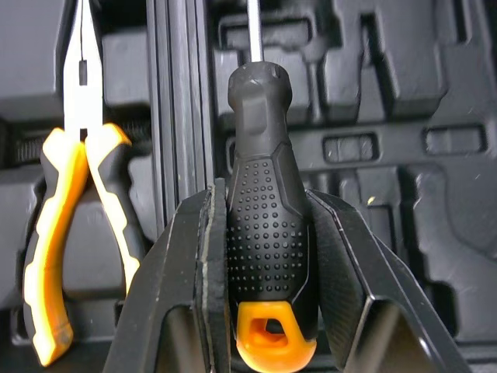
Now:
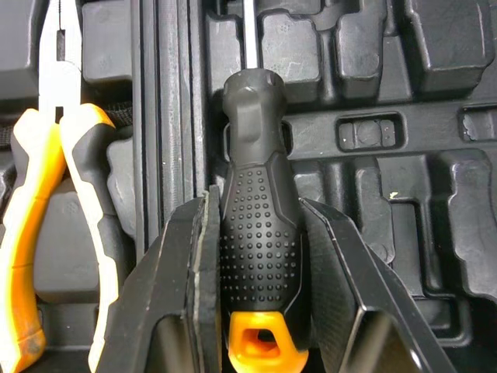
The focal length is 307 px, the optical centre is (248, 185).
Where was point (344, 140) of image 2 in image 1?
[329, 154]
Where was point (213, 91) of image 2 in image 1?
[219, 113]
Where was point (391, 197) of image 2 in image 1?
[369, 203]
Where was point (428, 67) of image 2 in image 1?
[397, 96]
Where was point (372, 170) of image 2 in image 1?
[353, 180]
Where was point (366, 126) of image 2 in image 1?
[347, 142]
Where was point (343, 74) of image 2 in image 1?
[329, 100]
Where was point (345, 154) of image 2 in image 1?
[330, 166]
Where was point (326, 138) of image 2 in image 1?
[315, 153]
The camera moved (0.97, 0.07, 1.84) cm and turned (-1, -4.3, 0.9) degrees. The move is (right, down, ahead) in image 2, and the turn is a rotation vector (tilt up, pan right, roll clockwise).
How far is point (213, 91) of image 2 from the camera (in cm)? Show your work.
Match in image 1: (219, 113)
Lens distortion: small
Without the rotation = (219, 113) rotated by (1, 4.3, -0.9) degrees = (241, 108)
Parallax in x = 241 − 213 = 28 px
Pixels from centre = 241 − 248 = -7 px
Depth = (focal length × move right − pixels from centre × move ahead) ÷ parallax = (307 × 0.97 − (-7) × 1.84) ÷ 28 = (297.79 − (-12.88)) ÷ 28 = 310.67 ÷ 28 = 11.1 cm
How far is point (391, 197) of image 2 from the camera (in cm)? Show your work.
Match in image 1: (369, 203)
Lens distortion: small
Without the rotation = (369, 203) rotated by (1, 4.3, -0.9) degrees = (397, 196)
Parallax in x = 397 − 391 = 6 px, too small to triangulate
Estimated depth ≈ 11.4 cm
